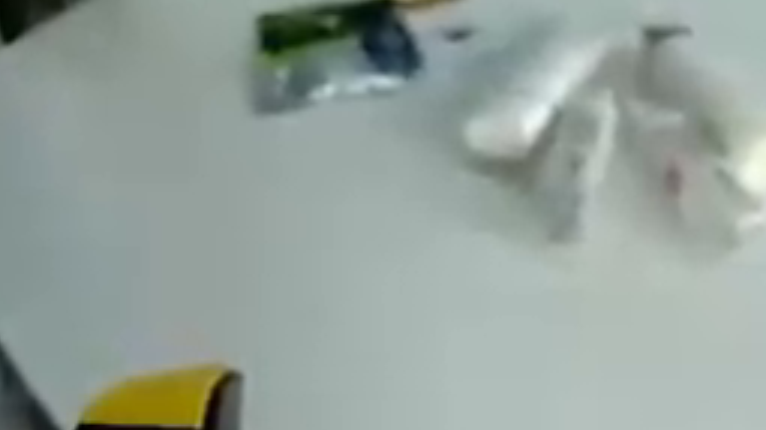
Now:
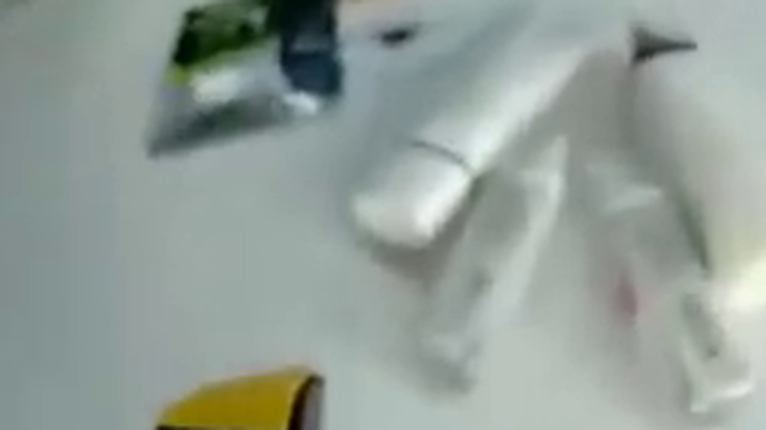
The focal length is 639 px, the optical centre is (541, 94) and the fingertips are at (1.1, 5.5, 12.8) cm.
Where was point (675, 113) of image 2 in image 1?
[689, 69]
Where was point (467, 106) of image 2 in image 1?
[540, 68]
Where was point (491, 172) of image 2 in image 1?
[564, 107]
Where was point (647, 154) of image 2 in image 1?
[669, 97]
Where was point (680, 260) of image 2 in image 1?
[708, 154]
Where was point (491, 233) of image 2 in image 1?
[576, 139]
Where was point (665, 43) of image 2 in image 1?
[673, 30]
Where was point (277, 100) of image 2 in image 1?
[365, 77]
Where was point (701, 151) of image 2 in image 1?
[713, 90]
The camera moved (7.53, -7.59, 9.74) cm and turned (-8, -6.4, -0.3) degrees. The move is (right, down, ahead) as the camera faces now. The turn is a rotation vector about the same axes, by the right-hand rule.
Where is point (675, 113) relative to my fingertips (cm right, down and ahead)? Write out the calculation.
Match in image 1: (689, 69)
Lens distortion: small
Without the rotation = (689, 69) rotated by (8, 6.4, 0.3) degrees = (770, -23)
Parallax in y = -23 - 113 = -136 px
Pixels from centre = -23 - 94 = -117 px
Depth = (focal length * move down - pixels from centre * move ahead) / parallax = (639 * (-7.59) - (-117) * 9.74) / (-136) = (-4850.01 - (-1139.58)) / (-136) = -3710.43 / (-136) = 27.3 cm
Right of the camera = (x - centre x) * depth / focal length = (675 - 541) * 27.3 / 639 = 5.7 cm
Down from the camera = (y - centre y) * depth / focal length = (113 - 94) * 27.3 / 639 = 0.8 cm
Offset = (right, down, depth) - fingertips = (5.7, 0.8, 27.3) - (1.1, 5.5, 12.8) = (4.6, -4.7, 14.5) cm
Between the fingers? no
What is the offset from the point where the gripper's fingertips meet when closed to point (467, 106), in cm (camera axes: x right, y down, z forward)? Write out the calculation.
Match in image 1: (540, 68)
Lens distortion: small
Without the rotation = (540, 68) rotated by (8, 6.4, 0.3) degrees = (613, -23)
Parallax in x = 613 - 467 = 146 px
Pixels from centre = 613 - 541 = 72 px
Depth = (focal length * move right - pixels from centre * move ahead) / parallax = (639 * 7.53 - 72 * 9.74) / 146 = (4811.67 - 701.28) / 146 = 4110.39 / 146 = 28.2 cm
Right of the camera = (x - centre x) * depth / focal length = (467 - 541) * 28.2 / 639 = -3.3 cm
Down from the camera = (y - centre y) * depth / focal length = (106 - 94) * 28.2 / 639 = 0.5 cm
Offset = (right, down, depth) - fingertips = (-3.3, 0.5, 28.2) - (1.1, 5.5, 12.8) = (-4.4, -5.0, 15.4) cm
Between the fingers? no
